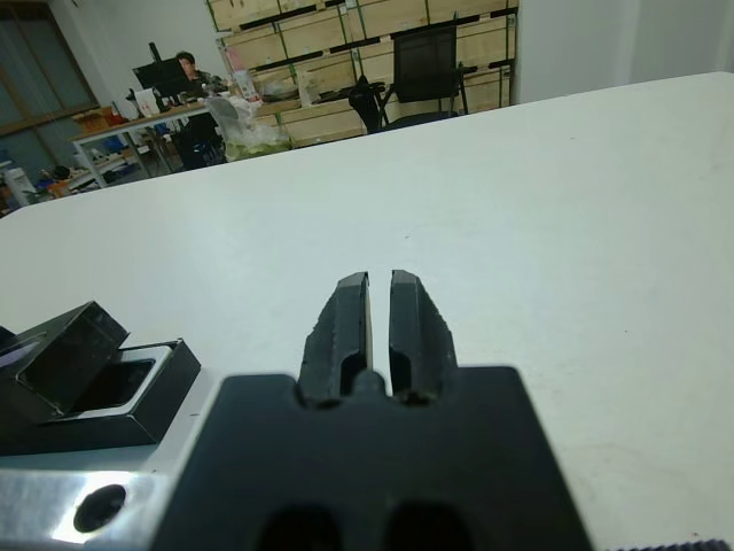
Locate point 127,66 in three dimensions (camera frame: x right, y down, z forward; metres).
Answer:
(-2.644, -2.408, 3.505)

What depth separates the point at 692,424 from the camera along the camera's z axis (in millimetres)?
121

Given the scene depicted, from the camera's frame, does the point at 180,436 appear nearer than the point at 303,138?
Yes

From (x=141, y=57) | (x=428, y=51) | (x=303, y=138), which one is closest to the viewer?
(x=428, y=51)

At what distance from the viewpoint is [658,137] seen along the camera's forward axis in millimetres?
341

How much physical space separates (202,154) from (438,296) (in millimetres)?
4028

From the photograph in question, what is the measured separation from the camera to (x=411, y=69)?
2140 millimetres

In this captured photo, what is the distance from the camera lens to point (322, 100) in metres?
2.476

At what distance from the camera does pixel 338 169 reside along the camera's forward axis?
47.1cm

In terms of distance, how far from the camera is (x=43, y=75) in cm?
349.7

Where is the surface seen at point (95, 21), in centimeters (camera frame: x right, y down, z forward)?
(-288.8, -278.8, 330.6)

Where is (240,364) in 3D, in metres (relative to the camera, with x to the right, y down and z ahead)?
(-0.079, 0.040, 0.193)

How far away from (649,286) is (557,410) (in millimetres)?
99

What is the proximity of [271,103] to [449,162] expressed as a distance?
2.685 m

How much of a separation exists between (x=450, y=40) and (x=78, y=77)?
4446 mm

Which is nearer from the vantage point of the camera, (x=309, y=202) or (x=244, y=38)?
(x=309, y=202)

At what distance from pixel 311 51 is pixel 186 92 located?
4.900 feet

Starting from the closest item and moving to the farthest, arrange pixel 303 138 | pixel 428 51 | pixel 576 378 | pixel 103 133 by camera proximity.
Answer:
pixel 576 378, pixel 428 51, pixel 303 138, pixel 103 133

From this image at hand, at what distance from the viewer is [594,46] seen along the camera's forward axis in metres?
2.062

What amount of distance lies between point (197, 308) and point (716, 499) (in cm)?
28.7

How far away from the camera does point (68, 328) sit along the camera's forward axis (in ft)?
0.508

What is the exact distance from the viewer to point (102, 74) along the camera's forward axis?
361.7 centimetres

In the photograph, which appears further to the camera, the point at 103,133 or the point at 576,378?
the point at 103,133
